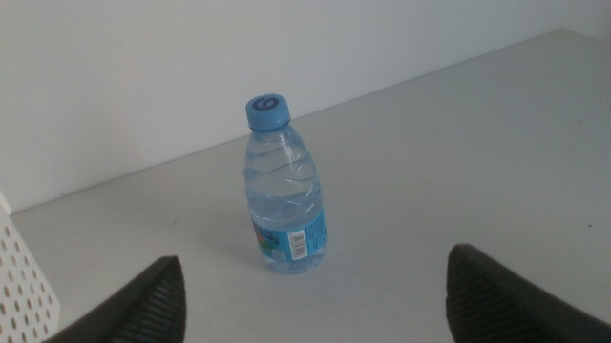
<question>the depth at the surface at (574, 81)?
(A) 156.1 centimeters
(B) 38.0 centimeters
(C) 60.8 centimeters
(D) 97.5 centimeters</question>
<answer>(C) 60.8 centimeters</answer>
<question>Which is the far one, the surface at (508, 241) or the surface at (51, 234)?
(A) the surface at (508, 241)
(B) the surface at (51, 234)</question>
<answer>(B) the surface at (51, 234)</answer>
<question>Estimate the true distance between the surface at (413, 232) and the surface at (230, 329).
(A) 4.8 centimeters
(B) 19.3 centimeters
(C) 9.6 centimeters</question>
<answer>(B) 19.3 centimeters</answer>
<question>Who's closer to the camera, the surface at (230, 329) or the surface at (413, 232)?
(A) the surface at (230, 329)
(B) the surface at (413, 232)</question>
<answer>(A) the surface at (230, 329)</answer>
